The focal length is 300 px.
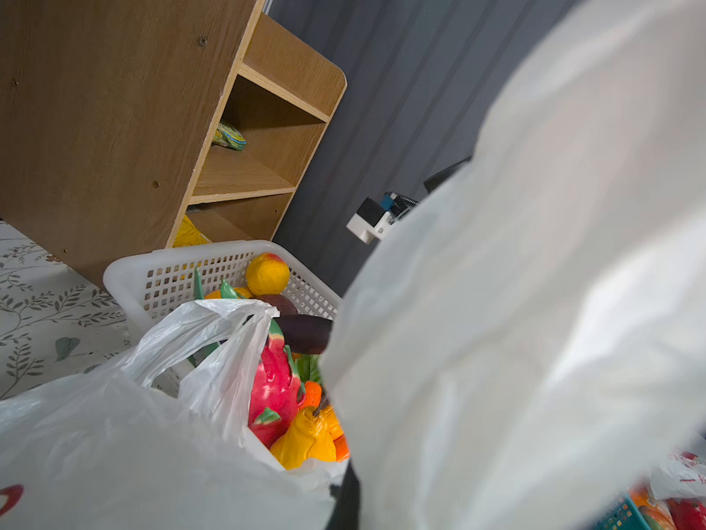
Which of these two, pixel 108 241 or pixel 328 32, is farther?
pixel 328 32

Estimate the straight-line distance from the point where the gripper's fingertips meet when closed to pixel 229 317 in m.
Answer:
0.200

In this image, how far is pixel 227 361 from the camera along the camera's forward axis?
0.242 meters

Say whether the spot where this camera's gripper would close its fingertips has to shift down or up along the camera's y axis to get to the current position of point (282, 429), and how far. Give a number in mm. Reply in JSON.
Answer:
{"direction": "down", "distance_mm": 123}

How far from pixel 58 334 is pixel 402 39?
0.674 meters

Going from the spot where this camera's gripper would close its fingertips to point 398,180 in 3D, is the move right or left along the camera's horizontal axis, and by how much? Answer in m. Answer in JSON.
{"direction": "right", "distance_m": 0.095}

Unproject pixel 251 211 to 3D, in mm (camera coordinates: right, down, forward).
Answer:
(-222, -111, 679)

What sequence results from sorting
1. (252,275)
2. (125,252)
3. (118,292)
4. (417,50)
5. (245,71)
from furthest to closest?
(417,50) > (252,275) > (125,252) > (245,71) > (118,292)

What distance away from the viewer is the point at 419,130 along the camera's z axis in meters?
0.603

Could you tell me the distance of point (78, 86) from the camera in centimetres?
35.2

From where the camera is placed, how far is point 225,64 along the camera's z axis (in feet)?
1.009

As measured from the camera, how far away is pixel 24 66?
14.24 inches

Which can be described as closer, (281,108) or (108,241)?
(108,241)

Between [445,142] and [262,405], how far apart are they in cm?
54.3

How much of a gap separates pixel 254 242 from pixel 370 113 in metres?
0.345

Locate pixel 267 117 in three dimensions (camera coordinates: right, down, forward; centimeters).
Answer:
(-17.2, -28.2, 62.2)

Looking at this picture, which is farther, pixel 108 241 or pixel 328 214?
pixel 328 214

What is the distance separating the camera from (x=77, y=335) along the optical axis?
0.360m

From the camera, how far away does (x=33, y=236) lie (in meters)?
0.423

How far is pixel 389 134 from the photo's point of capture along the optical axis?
2.037 feet

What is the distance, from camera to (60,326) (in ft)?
1.177

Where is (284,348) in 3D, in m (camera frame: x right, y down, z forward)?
(-0.083, 0.098, 0.378)

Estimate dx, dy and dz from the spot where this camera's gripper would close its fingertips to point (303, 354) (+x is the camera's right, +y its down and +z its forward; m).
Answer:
(-0.077, 0.073, 0.353)

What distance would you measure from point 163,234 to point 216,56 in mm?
196

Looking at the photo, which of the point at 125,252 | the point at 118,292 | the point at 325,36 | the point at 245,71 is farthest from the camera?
the point at 325,36

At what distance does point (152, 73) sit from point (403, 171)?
442mm

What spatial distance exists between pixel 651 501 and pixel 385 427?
802mm
